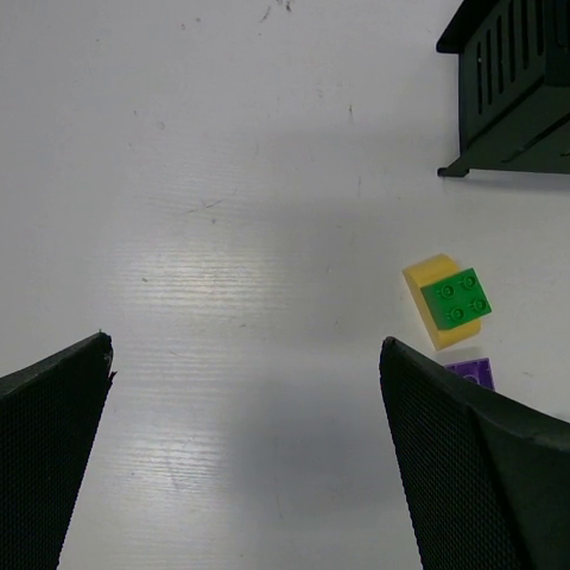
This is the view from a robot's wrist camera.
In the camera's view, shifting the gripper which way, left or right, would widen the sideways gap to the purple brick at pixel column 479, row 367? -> Left
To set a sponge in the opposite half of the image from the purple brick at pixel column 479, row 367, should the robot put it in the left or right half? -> Left
